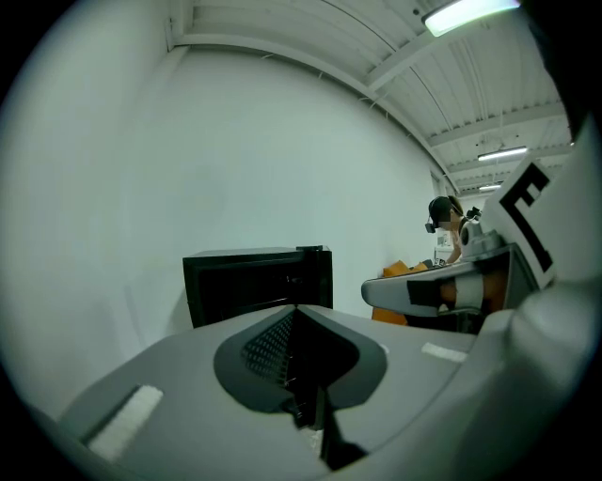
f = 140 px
Operator: Which lies at the greater depth: the surface at column 298, row 185 or the surface at column 202, row 323?
Robot: The surface at column 298, row 185
Operator: Which has the larger depth value, the surface at column 327, row 109 or the surface at column 403, row 147?
Robot: The surface at column 403, row 147
Operator: Depth reading at the surface at column 194, row 270, in m?
Robot: 0.288 meters
Operator: Need the farther of the surface at column 428, row 265 and the surface at column 241, row 113 from the camera.
Robot: The surface at column 428, row 265
Operator: How much is the distance from the surface at column 298, row 185 to the surface at column 194, row 270, in m?
Robot: 0.734 meters
Operator: how far away is the surface at column 241, row 113 from the surface at column 202, row 323
I need it in m.
Robot: 1.103 meters
